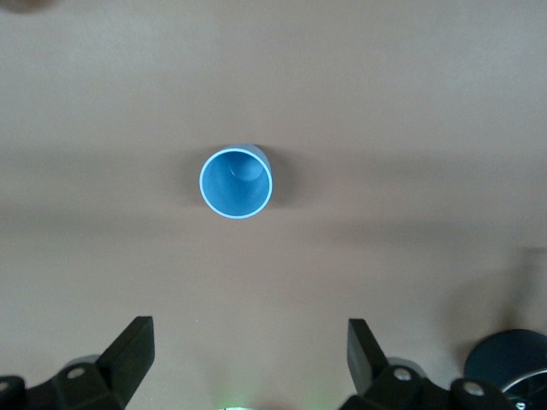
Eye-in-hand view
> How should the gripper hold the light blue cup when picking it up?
It should grip the sides gently so the cup isn't squashed or tipped over.
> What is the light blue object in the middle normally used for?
It is normally used for drinking from.
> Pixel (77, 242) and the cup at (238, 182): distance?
27.2 cm
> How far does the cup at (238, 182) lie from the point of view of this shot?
44.9 cm
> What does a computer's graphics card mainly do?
It mainly produces the images shown on the screen.
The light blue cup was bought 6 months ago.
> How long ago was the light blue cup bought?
It was bought 6 months ago.
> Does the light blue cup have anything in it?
No, it looks empty.
